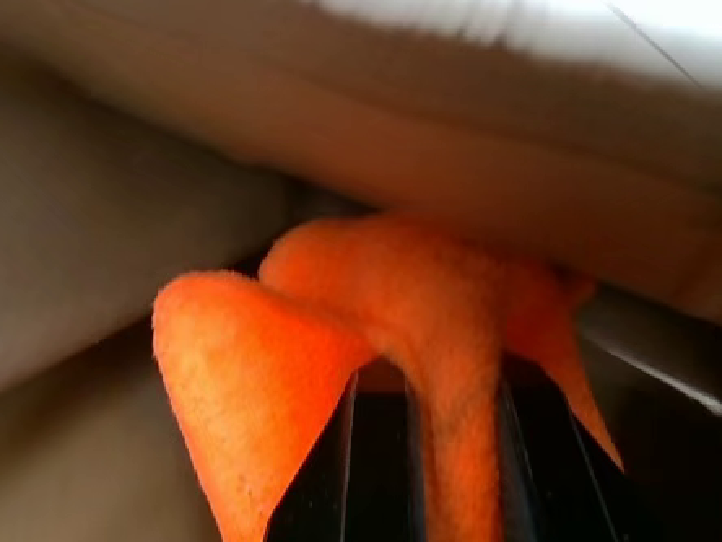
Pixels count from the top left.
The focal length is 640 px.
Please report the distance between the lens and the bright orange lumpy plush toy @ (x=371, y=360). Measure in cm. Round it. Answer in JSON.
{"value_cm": 9}
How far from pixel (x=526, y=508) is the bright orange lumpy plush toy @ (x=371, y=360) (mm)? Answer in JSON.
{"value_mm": 33}
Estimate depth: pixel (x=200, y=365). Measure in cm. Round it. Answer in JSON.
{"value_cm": 10}
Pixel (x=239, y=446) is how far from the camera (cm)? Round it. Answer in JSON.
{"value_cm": 9}
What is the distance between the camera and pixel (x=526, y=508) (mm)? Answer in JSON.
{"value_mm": 64}
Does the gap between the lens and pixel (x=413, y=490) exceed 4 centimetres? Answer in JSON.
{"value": true}
